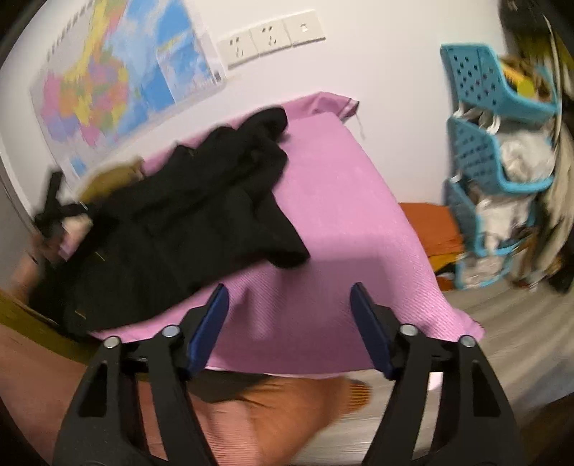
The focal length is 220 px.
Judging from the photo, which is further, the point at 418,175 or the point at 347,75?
the point at 418,175

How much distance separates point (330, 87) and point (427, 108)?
0.912ft

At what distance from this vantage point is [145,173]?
56.9 cm

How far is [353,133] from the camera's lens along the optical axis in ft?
1.728

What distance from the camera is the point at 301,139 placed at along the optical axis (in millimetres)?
308

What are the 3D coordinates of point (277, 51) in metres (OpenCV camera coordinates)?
(-0.019, -0.430, 0.389)

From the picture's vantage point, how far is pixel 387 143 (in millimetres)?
532

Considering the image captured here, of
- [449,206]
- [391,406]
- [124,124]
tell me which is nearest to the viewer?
[391,406]

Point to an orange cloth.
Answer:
[431, 226]

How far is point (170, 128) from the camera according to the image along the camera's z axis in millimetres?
520

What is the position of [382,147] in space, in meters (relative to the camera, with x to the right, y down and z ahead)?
(0.270, -0.240, 0.542)

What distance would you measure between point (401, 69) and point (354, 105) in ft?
0.572

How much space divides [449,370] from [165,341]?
10.1 cm

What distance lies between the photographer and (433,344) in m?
0.058

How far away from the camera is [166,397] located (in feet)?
0.134

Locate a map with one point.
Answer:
[118,79]

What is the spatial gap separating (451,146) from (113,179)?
971mm

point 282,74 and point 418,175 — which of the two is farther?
point 418,175

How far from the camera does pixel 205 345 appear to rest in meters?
0.074

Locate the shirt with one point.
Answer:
[187,215]
